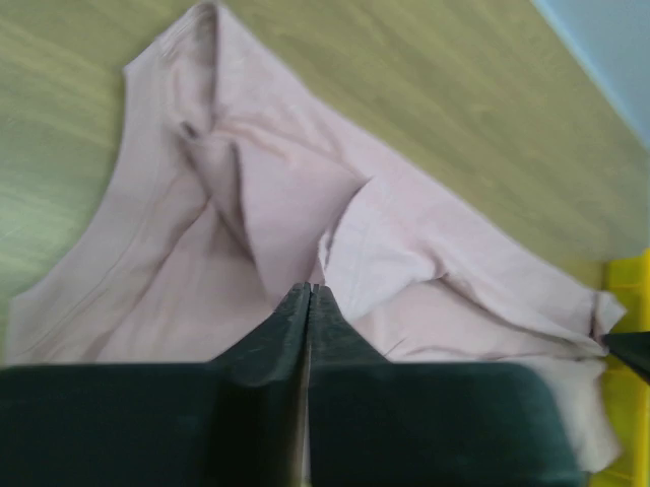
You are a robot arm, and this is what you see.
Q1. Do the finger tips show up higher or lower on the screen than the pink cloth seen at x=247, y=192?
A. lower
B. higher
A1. A

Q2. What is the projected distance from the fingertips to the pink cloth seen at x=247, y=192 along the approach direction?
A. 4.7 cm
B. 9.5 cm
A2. B

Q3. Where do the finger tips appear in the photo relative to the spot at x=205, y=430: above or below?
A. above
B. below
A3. A

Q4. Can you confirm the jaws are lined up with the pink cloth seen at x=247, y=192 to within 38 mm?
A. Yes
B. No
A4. B

